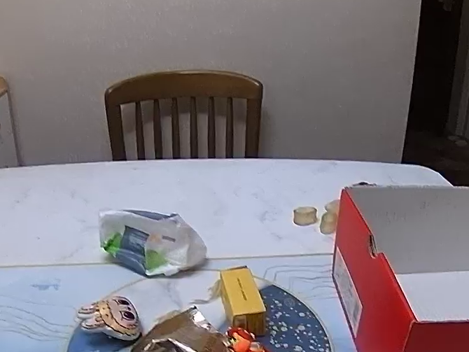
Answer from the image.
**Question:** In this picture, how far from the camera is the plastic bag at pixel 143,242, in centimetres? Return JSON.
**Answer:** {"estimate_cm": 51.2}

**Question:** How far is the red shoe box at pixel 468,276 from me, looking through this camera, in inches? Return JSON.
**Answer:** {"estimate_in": 21.2}

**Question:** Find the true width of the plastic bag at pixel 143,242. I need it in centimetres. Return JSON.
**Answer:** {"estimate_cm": 7.1}

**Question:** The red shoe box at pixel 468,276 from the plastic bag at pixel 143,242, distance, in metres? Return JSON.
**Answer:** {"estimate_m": 0.382}

